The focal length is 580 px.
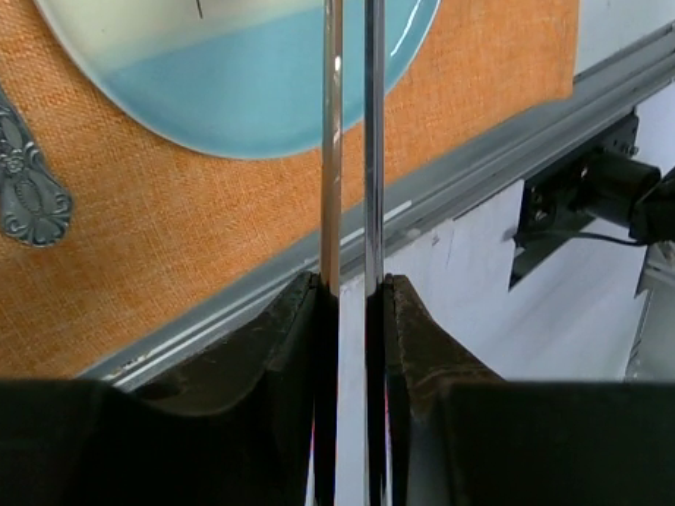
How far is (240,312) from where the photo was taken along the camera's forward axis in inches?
12.00

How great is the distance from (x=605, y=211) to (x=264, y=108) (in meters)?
0.37

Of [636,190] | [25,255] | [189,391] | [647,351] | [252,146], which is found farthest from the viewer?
[647,351]

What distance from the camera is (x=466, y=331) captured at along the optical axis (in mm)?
510

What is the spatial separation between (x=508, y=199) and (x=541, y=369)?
1.029 ft

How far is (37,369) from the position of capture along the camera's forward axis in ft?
0.79

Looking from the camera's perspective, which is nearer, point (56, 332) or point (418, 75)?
point (56, 332)

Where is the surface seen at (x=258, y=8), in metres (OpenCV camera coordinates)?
(-0.033, -0.103, 0.238)

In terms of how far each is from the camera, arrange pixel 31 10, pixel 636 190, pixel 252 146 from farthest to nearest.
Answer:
1. pixel 636 190
2. pixel 252 146
3. pixel 31 10

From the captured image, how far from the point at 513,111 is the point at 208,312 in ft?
0.82

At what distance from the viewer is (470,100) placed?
0.36m

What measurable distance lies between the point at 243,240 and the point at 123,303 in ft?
0.20

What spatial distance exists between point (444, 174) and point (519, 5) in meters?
0.12

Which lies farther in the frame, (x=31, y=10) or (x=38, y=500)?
(x=31, y=10)

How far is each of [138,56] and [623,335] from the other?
2.883 ft

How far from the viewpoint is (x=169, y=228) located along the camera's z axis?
0.26m

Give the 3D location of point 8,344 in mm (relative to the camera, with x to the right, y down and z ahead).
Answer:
(-126, 35, 229)

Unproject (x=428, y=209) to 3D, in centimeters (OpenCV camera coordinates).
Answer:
(6.5, -3.1, 40.4)

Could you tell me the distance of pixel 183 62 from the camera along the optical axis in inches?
8.91

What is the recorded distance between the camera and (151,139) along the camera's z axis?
0.24m

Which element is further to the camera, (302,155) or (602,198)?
(602,198)

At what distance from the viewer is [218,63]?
23.7 centimetres

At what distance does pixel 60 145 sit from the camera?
0.21 metres
